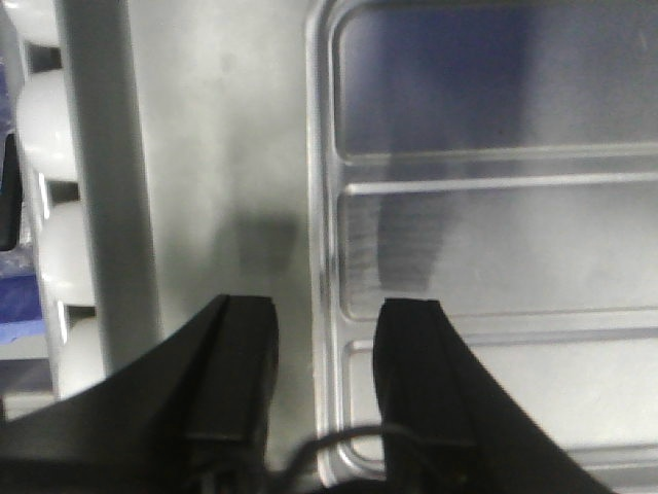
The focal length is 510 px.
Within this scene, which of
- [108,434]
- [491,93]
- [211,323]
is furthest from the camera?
[491,93]

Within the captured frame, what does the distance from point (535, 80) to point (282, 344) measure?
9.6cm

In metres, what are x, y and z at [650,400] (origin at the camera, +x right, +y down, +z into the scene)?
(0.094, 0.050, 0.144)

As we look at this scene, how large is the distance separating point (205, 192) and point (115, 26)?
0.046 m

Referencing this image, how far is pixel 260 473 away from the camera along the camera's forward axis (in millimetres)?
78

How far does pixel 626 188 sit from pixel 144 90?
127 millimetres

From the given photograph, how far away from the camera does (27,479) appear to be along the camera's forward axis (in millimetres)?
52

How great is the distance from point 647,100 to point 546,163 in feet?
0.096

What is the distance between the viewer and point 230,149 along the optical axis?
0.436 ft

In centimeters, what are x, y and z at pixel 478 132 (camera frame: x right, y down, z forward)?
(4.1, -2.3, 12.9)

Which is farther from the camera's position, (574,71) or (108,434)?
(574,71)

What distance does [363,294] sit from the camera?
139mm

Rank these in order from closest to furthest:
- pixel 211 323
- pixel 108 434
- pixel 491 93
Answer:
pixel 108 434 < pixel 211 323 < pixel 491 93

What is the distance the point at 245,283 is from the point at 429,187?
56mm

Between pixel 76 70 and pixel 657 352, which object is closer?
pixel 76 70

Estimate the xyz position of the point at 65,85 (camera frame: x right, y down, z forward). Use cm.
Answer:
(-5.8, -3.2, 11.7)

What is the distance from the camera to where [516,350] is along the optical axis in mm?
140

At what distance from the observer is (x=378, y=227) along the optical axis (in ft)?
0.440

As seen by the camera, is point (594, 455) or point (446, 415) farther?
point (594, 455)

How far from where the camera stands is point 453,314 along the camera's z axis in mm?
138

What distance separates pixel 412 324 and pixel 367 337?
0.118 ft

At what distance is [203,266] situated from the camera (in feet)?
0.456

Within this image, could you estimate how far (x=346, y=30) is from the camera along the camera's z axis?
0.123m
